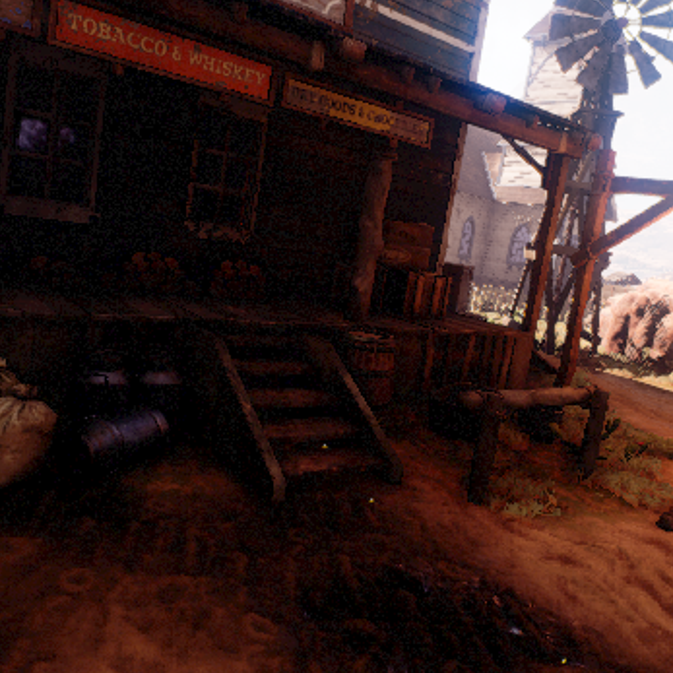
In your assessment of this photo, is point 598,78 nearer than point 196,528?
No

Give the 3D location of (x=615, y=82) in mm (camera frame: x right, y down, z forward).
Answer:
(5717, -5235, 12786)

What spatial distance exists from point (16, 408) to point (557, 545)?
3.89 m

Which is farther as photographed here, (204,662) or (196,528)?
(196,528)

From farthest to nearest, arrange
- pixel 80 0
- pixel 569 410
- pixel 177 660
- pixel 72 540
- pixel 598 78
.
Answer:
pixel 598 78
pixel 569 410
pixel 80 0
pixel 72 540
pixel 177 660

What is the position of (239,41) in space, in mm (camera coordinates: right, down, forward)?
(-833, -2509, 5185)

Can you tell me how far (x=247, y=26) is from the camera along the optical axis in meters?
5.19

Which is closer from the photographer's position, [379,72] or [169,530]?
[169,530]

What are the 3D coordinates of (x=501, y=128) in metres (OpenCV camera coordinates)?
(1.92, -2.45, 7.29)

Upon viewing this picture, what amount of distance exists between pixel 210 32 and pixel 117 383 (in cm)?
296

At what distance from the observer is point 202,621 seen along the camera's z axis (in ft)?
10.1

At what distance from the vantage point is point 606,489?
230 inches

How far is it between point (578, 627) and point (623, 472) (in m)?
2.87

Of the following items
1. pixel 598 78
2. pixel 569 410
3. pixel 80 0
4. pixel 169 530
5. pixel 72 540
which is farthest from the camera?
pixel 598 78

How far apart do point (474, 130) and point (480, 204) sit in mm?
7781

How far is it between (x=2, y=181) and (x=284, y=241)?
342 centimetres

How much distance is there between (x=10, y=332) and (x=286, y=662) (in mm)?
3367

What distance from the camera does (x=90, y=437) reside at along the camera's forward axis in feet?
14.1

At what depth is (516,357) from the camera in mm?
8710

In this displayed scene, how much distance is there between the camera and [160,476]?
4.59 meters

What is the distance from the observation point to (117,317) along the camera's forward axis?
5158 millimetres

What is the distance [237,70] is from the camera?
5337mm

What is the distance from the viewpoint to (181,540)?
380 cm
